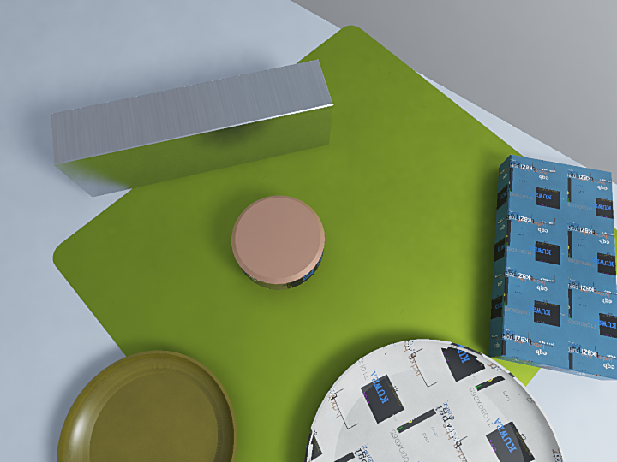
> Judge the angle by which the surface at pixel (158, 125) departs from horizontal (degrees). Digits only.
0
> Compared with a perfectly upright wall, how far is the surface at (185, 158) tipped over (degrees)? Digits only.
0
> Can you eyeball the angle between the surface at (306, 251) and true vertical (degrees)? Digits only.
90
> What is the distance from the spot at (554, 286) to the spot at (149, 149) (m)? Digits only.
0.381
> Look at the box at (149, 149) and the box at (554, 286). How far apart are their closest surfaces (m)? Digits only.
0.180
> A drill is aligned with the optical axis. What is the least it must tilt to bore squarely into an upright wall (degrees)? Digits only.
71
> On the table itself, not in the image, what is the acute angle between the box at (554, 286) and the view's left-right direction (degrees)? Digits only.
79
